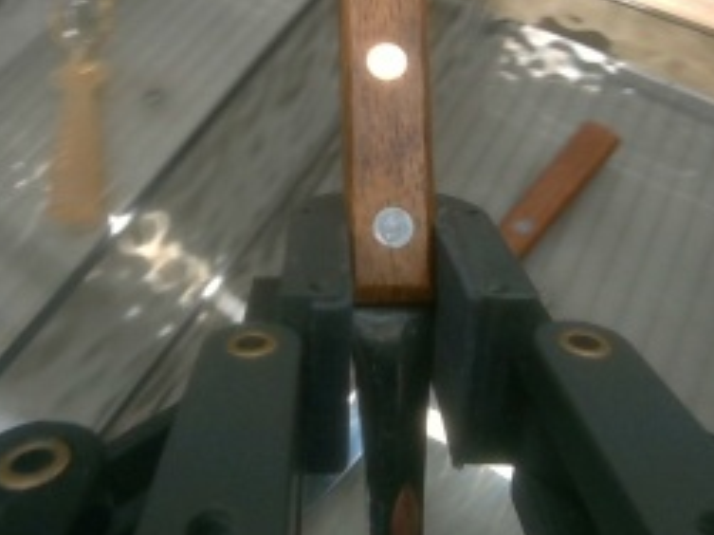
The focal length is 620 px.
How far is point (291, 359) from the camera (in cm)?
6.3
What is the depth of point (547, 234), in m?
0.24
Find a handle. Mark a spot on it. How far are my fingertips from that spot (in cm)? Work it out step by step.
Where the fingertips would meet: pixel (378, 238), depth: about 11.2 cm
Handle: pixel (393, 101), depth: about 8.0 cm
Ahead = object depth - fingertip depth = 8.0 - 11.2 = -3.2 cm
Right of the fingertips: about 0.0 cm
Down from the fingertips: about -2.0 cm
Straight-line distance = sqrt(ahead^2 + right^2 + down^2) = sqrt((-3.2)^2 + 0.0^2 + (-2.0)^2) = 3.8 cm
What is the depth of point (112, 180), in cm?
25.3
